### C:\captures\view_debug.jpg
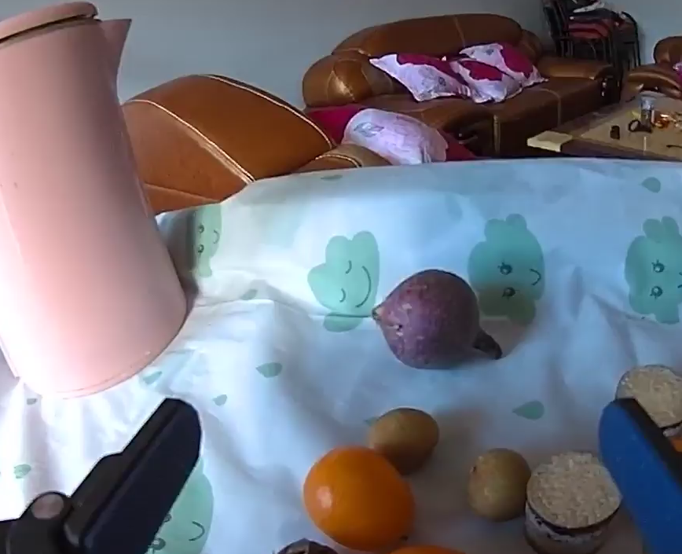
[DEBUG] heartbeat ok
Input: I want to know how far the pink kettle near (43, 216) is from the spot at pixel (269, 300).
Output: 5.8 in
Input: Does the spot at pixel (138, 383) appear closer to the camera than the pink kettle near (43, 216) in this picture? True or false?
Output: false
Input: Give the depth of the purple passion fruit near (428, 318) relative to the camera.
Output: 8.3 in
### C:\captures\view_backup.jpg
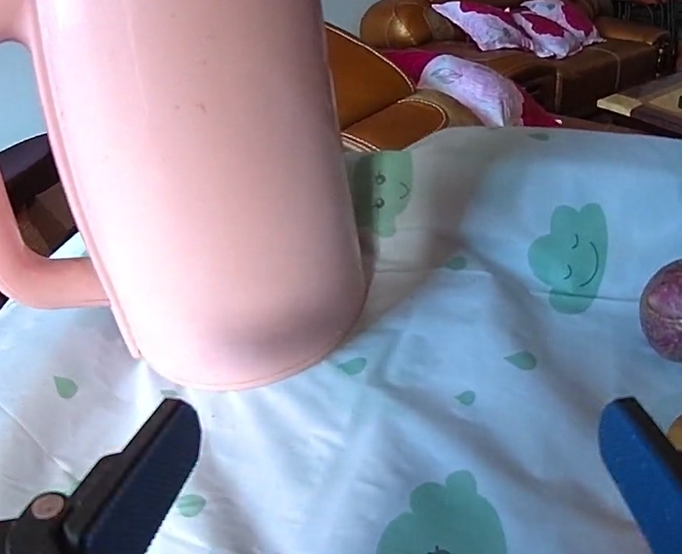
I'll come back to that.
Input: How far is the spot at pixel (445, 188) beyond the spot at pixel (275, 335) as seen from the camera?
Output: 2.0 in
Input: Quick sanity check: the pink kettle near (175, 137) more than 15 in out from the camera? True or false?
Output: false
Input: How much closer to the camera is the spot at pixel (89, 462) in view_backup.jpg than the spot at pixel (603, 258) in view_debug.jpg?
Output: 2.0 in
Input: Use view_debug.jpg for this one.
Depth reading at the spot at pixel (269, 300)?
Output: 11.8 in
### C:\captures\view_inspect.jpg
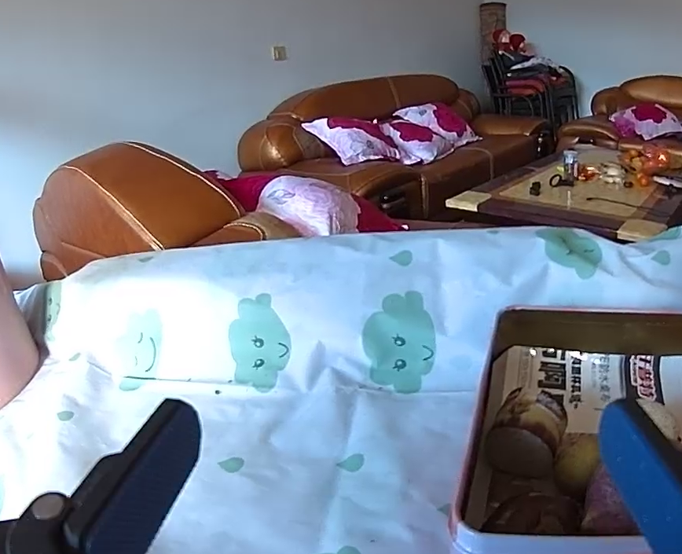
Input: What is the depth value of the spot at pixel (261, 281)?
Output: 12.4 in
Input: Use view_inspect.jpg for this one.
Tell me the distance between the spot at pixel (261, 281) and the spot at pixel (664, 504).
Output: 10.9 in
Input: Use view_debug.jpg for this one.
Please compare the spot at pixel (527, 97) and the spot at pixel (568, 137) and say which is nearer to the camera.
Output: the spot at pixel (568, 137)
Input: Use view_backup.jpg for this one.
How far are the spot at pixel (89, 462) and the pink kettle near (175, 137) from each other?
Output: 6.0 in
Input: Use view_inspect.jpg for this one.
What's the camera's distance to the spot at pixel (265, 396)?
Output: 11.2 in
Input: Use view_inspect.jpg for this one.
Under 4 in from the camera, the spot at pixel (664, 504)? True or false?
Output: true
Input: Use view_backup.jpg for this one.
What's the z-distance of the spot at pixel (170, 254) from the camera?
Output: 7.2 in
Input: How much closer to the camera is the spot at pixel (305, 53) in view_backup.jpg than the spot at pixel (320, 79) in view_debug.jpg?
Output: 87.8 in
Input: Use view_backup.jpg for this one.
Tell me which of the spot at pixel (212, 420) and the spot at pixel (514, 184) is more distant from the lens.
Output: the spot at pixel (514, 184)
